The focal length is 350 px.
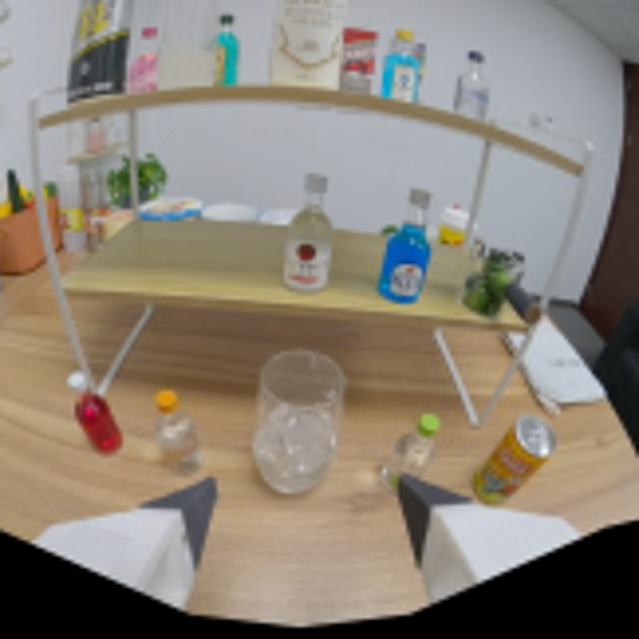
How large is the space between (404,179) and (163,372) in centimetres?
193.7

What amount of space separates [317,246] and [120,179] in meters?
1.368

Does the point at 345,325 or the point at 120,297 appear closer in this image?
the point at 120,297

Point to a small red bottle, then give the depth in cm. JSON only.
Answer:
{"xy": [96, 416], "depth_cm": 26.4}

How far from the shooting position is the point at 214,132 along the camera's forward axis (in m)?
1.740

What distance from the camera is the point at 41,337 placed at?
418 mm

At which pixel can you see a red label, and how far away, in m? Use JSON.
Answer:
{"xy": [309, 242], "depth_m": 0.268}

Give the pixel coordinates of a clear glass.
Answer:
[297, 420]

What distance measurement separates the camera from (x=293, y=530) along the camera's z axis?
0.266 metres

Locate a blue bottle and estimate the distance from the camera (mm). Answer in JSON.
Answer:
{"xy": [408, 254], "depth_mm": 276}

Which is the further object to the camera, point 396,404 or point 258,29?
point 258,29

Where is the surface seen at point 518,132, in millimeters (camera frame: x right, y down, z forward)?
(1332, -1223, 1726)

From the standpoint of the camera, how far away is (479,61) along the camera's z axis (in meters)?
0.263

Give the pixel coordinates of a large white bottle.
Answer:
(313, 13)

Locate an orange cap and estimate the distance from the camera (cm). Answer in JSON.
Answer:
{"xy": [167, 400], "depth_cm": 25.4}

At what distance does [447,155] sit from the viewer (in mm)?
1854

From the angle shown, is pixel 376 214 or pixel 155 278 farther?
pixel 376 214

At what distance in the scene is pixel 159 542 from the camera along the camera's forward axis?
0.226 feet

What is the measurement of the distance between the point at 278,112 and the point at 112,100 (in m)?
1.837

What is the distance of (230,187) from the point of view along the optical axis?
6.359 ft

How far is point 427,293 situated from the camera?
32.5 centimetres

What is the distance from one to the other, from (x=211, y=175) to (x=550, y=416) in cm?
205.2

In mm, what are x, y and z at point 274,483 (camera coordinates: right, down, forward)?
(-38, 144, 278)
